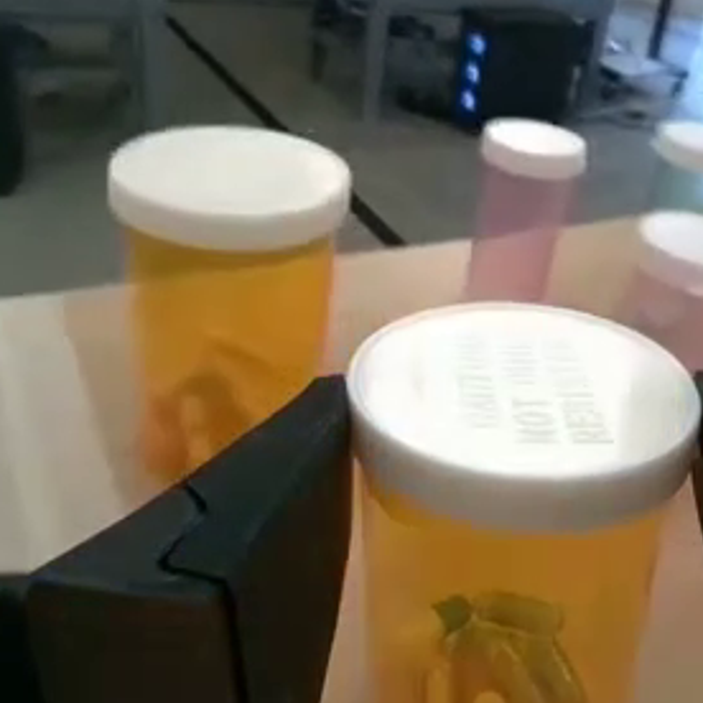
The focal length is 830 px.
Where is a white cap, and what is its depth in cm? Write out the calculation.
Location: (523, 418)
Endpoints: (355, 417), (699, 417)
Span in the image = 699 - 355 = 344 px
Real span: about 4.1 cm
Depth = focal length * real span / span in the image = 830 * 4.1 / 344 = 9.9 cm
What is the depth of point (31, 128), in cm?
272.0
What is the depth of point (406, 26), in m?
3.45
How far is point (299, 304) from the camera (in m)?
0.16
